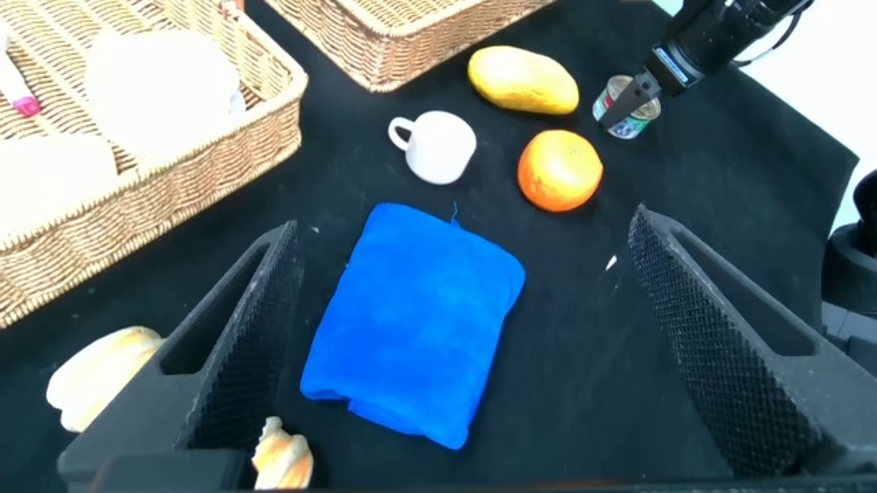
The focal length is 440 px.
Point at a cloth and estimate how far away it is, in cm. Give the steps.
Position in the image: (417, 326)
Opposite edges: (377, 423), (453, 223)
Size in pixels = √((453 − 377)² + (423 − 223)²) = 214 px
Actual size ≈ 15.0 cm
Depth = focal length × actual size / size in pixels = 440 × 15.0 / 214 = 30.8 cm
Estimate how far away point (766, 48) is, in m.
0.64
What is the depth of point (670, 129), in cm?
54.0
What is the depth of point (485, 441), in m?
0.29
